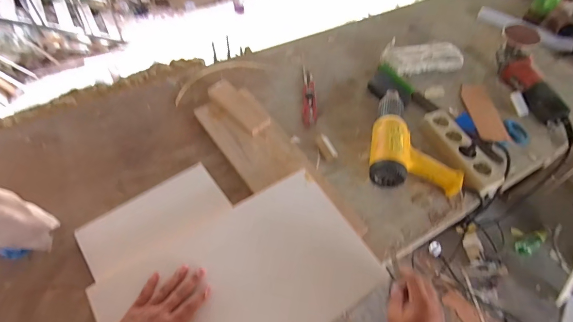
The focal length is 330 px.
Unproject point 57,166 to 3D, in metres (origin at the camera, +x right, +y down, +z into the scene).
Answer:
(-0.437, 0.011, 0.624)

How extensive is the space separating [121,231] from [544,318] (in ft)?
5.407

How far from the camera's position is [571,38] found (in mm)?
971

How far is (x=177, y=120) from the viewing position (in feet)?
2.327

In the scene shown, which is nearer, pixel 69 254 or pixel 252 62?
pixel 69 254

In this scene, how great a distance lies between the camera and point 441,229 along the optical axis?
0.770 m

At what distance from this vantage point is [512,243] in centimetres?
147.8

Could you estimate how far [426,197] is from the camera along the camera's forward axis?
66.0 centimetres

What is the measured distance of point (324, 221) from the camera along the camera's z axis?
58.9 cm

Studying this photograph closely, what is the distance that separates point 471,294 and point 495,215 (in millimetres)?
401

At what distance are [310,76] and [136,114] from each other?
0.411 metres

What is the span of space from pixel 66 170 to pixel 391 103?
0.686 m

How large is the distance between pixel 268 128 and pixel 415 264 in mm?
1057

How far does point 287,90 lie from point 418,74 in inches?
14.10

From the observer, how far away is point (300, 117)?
0.752m

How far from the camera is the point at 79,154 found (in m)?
0.638

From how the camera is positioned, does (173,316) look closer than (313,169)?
Yes

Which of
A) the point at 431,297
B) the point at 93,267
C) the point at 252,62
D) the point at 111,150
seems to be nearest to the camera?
the point at 431,297

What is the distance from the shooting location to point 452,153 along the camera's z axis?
0.677 metres

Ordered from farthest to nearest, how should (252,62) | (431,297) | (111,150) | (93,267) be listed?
(252,62)
(111,150)
(93,267)
(431,297)

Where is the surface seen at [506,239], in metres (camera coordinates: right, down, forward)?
(1.003, 0.360, 1.492)

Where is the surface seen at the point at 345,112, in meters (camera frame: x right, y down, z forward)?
(0.139, -0.114, 0.770)

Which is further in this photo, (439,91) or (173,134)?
(439,91)
